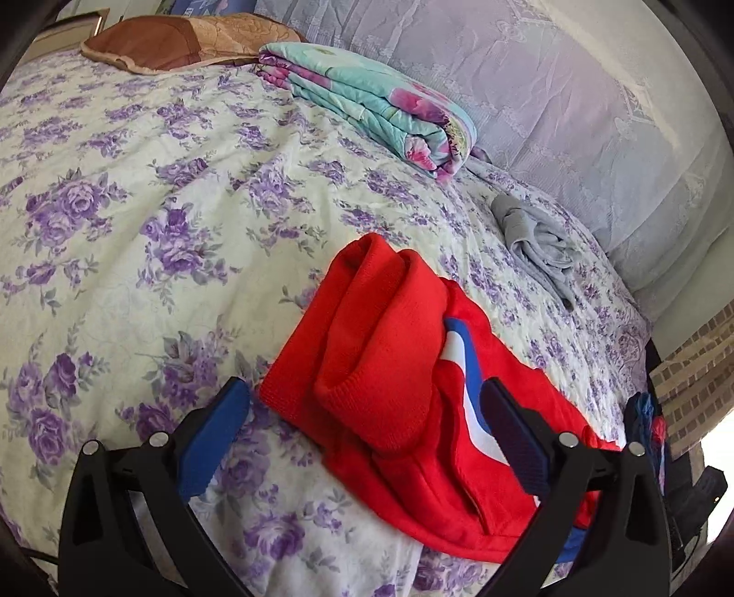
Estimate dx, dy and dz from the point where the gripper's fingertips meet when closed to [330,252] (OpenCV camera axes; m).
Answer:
(-0.021, -0.067, 0.049)

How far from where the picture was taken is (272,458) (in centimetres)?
8.7

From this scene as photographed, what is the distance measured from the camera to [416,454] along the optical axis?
8.3cm

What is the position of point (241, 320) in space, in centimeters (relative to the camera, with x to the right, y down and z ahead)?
(-5.4, 0.8, 11.6)

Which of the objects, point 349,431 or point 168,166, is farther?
point 168,166

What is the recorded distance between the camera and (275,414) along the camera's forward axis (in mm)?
98

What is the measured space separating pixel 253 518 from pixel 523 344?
12.32 inches

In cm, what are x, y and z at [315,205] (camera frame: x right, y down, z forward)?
(-3.7, -7.4, 20.4)

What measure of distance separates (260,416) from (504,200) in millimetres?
607

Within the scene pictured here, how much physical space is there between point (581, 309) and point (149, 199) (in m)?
0.867

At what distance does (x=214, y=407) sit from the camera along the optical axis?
0.076 metres

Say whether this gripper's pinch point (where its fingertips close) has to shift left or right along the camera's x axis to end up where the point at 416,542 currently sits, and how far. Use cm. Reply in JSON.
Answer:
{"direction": "right", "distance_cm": 2.4}

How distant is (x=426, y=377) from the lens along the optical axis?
0.346 ft

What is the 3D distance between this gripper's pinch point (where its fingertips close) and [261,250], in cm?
8.6

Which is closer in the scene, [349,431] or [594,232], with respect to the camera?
[349,431]

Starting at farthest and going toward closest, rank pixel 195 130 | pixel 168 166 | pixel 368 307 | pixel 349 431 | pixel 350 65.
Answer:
pixel 350 65
pixel 195 130
pixel 168 166
pixel 368 307
pixel 349 431

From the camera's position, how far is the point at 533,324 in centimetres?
33.9

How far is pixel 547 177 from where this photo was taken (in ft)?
2.143

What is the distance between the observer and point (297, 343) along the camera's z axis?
107 mm

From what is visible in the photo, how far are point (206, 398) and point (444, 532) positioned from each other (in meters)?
0.109

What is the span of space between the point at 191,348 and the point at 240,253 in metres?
0.061

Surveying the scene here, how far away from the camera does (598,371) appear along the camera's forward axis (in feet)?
1.439

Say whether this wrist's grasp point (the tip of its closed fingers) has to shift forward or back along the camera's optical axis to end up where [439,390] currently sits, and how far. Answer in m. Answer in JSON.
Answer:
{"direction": "back", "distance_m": 0.024}

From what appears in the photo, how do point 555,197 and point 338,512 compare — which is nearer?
point 338,512

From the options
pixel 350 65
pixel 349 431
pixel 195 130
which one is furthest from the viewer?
pixel 350 65

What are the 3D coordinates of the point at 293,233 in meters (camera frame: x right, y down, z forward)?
(-0.044, -0.043, 0.171)

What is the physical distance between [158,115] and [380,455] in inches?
12.34
